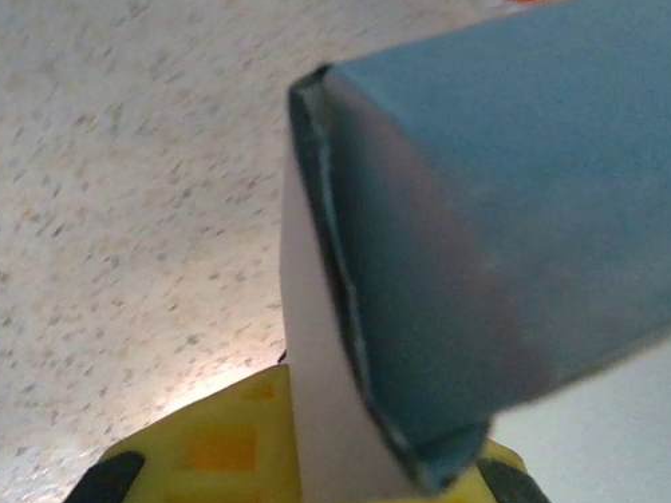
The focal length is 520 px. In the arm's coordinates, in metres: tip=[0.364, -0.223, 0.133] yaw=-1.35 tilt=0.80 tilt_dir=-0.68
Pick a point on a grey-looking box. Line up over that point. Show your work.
Grey-looking box: at (517, 225)
Where the gripper would land: (105, 302)
Offset right in the image ≈ -0.018 m (measured in the arm's xy plane; from this camera angle, the point appears right of the landing spot)
Offset up in the image ≈ 0.034 m
Image right, in the arm's axes = (cos(yaw), sin(yaw)) = (cos(-1.35), sin(-1.35)) = (0.219, -0.976)
Image up, in the arm's axes = (-sin(yaw), cos(yaw)) = (0.976, 0.219)
Move = offset right × image right + offset up × image up = -0.018 × (0.219, -0.976) + 0.034 × (0.976, 0.219) = (0.029, 0.025) m
Target = tip + move = (0.364, -0.223) + (0.029, 0.025) = (0.393, -0.198) m
Distance to move = √(0.029² + 0.025²) = 0.038 m
Already lined up (within 0.02 m)? 0.038 ≥ 0.02, so no
